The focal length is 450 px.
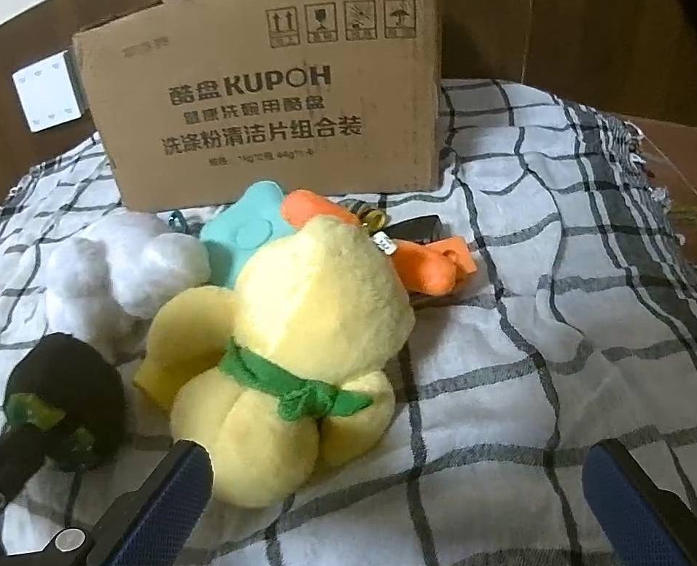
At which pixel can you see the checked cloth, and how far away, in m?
(536, 398), 0.177 m

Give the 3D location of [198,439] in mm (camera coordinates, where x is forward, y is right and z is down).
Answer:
(144, -53, 53)

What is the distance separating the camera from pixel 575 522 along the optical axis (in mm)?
138

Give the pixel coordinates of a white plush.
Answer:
[121,274]

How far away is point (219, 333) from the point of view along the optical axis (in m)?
0.178

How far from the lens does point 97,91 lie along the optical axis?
247mm

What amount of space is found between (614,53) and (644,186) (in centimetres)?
21.8

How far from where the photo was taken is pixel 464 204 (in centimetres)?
27.5

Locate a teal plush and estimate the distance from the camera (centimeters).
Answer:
[245,234], 22.9 centimeters

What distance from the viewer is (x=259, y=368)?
15.5cm

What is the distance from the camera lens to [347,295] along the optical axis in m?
0.149

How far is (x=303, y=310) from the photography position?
14.9cm

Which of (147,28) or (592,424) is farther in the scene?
(147,28)

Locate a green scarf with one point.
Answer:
(302, 397)

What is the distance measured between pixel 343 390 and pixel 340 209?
84mm

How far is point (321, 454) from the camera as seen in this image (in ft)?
0.539

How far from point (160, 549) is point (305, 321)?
0.090 meters

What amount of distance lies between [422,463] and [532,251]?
5.44 inches

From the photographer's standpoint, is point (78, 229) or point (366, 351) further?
point (78, 229)

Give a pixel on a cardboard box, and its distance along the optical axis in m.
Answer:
(267, 92), 0.251 m

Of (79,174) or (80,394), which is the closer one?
(80,394)

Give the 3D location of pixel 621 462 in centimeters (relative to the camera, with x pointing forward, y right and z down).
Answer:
(7.7, 5.8, 3.8)
